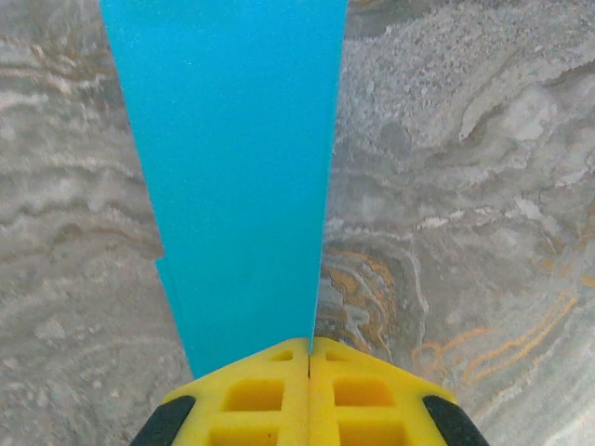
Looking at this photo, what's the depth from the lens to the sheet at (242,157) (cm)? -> Roughly 12.6 centimeters.
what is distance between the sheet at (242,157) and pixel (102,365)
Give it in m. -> It comes to 0.083 meters.
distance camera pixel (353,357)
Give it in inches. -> The camera is 3.1 inches from pixel (353,357).
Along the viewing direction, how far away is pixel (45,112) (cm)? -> Around 15.2 centimeters.
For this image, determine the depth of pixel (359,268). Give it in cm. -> That's 12.1 centimeters.
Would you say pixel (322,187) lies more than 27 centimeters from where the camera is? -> No.
